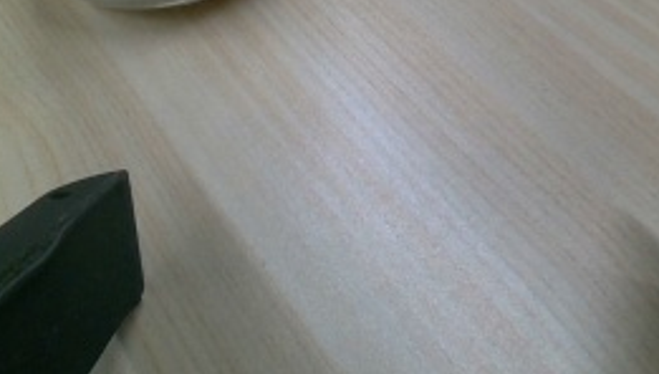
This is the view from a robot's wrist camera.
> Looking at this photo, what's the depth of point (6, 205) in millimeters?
141
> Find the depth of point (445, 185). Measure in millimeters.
136
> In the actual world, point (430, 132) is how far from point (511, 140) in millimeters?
21
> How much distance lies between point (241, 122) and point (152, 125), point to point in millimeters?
24
